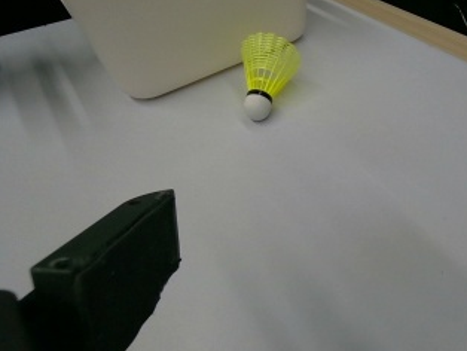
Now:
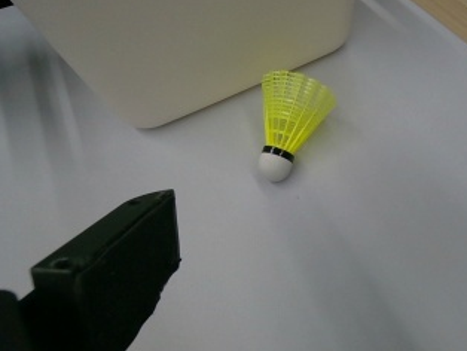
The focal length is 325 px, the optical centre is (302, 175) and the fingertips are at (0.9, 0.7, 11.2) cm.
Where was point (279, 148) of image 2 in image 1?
[260, 90]
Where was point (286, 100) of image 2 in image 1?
[262, 54]
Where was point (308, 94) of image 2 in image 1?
[279, 48]
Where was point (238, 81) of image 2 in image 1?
[222, 57]
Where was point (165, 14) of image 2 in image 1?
out of view
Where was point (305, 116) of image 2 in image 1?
[278, 66]
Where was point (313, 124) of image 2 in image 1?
[284, 73]
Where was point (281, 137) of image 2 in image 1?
[261, 83]
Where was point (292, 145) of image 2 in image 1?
[270, 88]
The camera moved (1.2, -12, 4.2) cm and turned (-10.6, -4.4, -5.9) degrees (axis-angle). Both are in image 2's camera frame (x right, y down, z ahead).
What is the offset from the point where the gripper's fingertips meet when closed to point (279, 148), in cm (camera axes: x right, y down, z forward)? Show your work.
In image 1: (260, 90)
Lens distortion: small
Corrected for the turn = (260, 90) rotated by (10.6, 4.4, 5.9) degrees = (296, 20)
Shift in y = 20 − 148 = -128 px
Pixels from centre = 20 − 175 = -155 px
Depth = (focal length × move down − pixels from centre × move ahead) / shift = (325 × (-12) − (-155) × 4.2) / (-128) = (-3900 − (-651)) / (-128) = -3249 / (-128) = 25.4 cm
Right of the camera = (x − centre x) × depth / focal length = (279 − 302) × 25.4 / 325 = -1.8 cm
Down from the camera = (y − centre y) × depth / focal length = (148 − 175) × 25.4 / 325 = -2.1 cm
From the fingertips = (right, down, depth) − fingertips = (-1.8, -2.1, 25.4) − (0.9, 0.7, 11.2) = (-2.7, -2.8, 14.2) cm
Between the fingers? no
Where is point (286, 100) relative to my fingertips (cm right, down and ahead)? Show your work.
In image 1: (262, 54)
Lens distortion: small
Corrected for the turn = (262, 54) rotated by (10.6, 4.4, 5.9) degrees = (302, -22)
Shift in y = -22 − 100 = -122 px
Pixels from centre = -22 − 175 = -197 px
Depth = (focal length × move down − pixels from centre × move ahead) / shift = (325 × (-12) − (-197) × 4.2) / (-122) = (-3900 − (-827.4)) / (-122) = -3072.6 / (-122) = 25.2 cm
Right of the camera = (x − centre x) × depth / focal length = (286 − 302) × 25.2 / 325 = -1.2 cm
Down from the camera = (y − centre y) × depth / focal length = (100 − 175) × 25.2 / 325 = -5.8 cm
From the fingertips = (right, down, depth) − fingertips = (-1.2, -5.8, 25.2) − (0.9, 0.7, 11.2) = (-2.1, -6.5, 14.0) cm
Between the fingers? no
